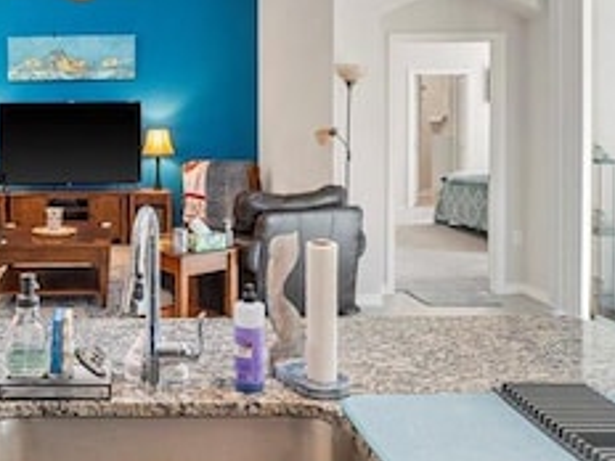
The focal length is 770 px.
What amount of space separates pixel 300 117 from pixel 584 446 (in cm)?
523

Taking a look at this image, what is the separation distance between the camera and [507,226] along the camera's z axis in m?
6.60

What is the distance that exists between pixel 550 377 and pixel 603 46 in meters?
4.36

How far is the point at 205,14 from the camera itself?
25.7 feet

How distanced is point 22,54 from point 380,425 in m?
6.97

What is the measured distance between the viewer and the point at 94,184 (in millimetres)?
7546

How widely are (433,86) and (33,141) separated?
5939mm

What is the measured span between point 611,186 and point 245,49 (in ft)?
12.1

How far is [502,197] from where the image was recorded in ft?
21.5

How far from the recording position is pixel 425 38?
6.22 metres

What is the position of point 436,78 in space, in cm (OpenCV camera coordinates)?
(167, -214, 1120)

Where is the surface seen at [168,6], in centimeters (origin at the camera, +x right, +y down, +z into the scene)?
(-141, -232, 772)

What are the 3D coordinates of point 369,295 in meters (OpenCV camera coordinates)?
(0.39, 0.44, 6.12)

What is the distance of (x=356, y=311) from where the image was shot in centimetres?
558

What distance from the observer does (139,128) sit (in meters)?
7.66

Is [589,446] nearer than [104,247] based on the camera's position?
Yes

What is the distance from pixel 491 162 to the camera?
6551 mm

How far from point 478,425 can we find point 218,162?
21.1 ft

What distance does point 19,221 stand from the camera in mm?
7247
